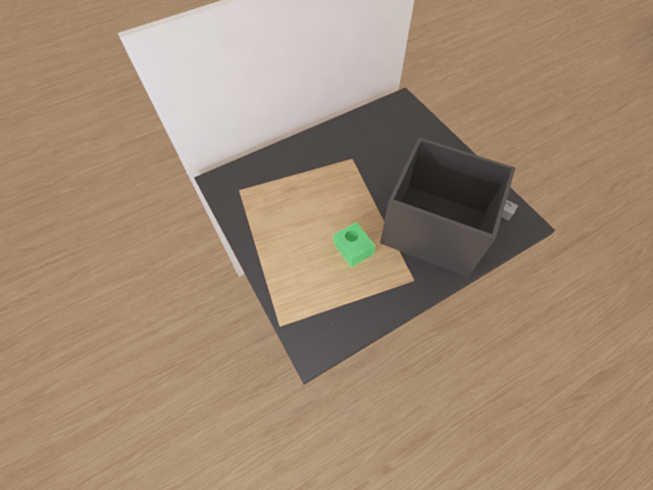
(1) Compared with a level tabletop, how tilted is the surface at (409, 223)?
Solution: 90 degrees
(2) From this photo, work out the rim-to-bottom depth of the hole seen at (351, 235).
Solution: 28 mm
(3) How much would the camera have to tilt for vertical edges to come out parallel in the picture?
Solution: 60 degrees
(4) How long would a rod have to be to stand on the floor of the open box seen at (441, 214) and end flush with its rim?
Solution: 186 mm
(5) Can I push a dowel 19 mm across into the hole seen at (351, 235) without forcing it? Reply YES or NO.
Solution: YES
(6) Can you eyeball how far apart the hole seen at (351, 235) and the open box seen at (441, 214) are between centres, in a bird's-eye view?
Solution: 242 mm
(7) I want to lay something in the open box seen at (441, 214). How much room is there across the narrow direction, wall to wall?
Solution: 202 mm
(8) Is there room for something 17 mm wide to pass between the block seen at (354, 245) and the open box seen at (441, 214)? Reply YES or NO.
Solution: YES
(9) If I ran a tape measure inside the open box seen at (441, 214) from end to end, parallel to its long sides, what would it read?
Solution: 227 mm
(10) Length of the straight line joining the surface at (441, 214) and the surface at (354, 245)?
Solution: 282 mm
